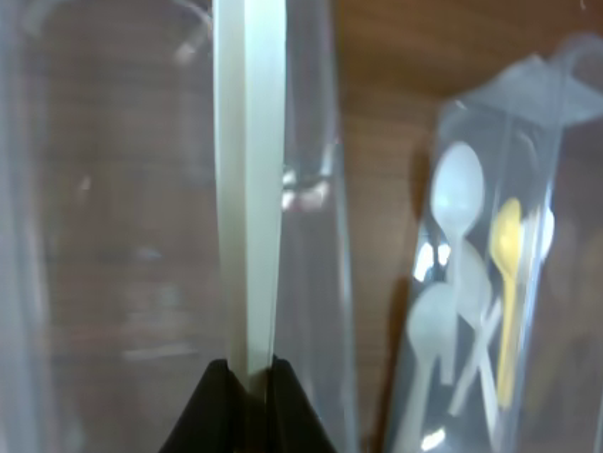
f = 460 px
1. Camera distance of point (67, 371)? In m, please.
It's roughly 0.231 m from the lens.
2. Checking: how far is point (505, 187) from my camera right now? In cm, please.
I'd say 36.8 cm.
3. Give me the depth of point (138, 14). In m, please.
It's roughly 0.241 m from the lens.
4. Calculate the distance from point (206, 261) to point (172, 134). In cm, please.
It comes to 7.4 cm.
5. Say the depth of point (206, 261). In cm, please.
Approximately 26.3 cm.
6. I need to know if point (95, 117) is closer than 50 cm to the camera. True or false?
true
